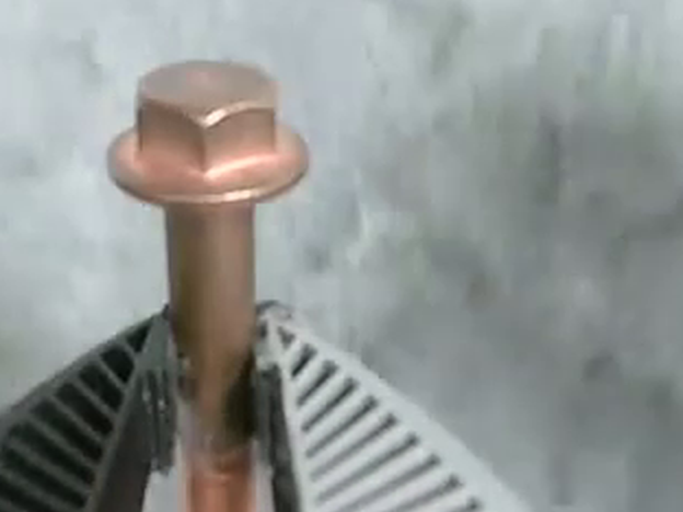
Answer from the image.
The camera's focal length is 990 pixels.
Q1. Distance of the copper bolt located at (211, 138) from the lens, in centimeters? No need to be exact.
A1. Its depth is about 10 centimeters.

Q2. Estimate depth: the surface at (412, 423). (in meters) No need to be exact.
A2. It's roughly 0.11 meters from the lens.

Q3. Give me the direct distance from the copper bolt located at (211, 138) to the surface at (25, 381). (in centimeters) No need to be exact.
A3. Somewhere around 11 centimeters.

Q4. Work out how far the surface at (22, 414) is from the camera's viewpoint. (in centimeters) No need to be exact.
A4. Its depth is about 11 centimeters.

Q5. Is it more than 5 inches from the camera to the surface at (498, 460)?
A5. Yep

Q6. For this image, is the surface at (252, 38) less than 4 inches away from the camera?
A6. Nope

